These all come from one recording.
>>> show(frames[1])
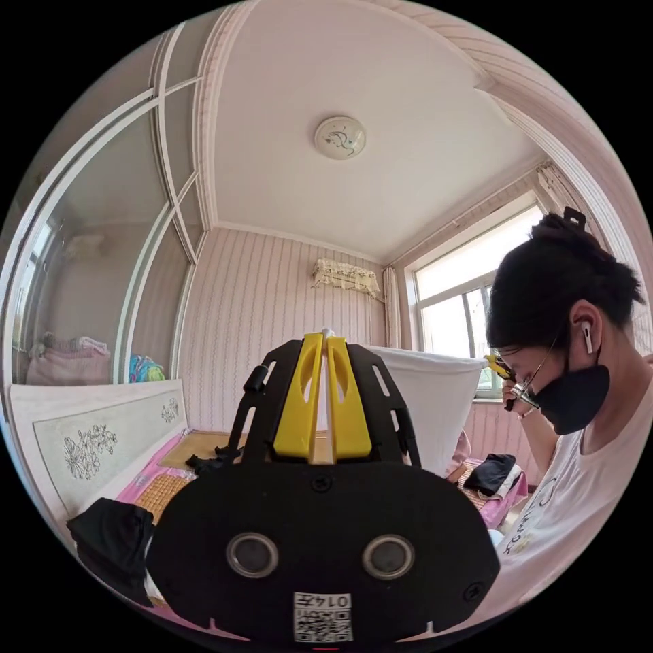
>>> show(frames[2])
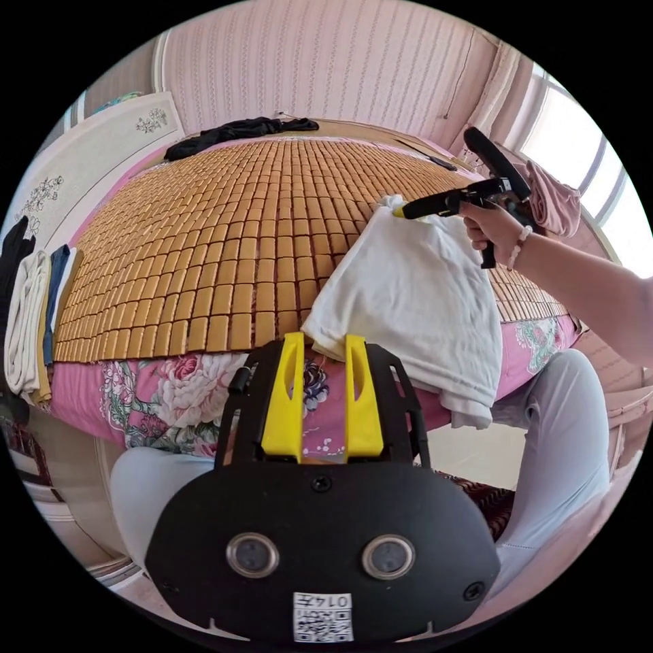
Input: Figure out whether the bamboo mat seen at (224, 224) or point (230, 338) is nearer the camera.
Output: point (230, 338)
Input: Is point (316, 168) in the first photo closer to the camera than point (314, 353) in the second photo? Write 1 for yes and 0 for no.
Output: 0
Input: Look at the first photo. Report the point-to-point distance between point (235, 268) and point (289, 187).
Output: 1.2m
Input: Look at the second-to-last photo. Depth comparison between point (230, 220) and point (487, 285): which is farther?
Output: point (230, 220)
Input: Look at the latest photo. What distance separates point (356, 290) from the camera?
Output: 0.2m
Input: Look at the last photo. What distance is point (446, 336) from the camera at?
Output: 0.2m
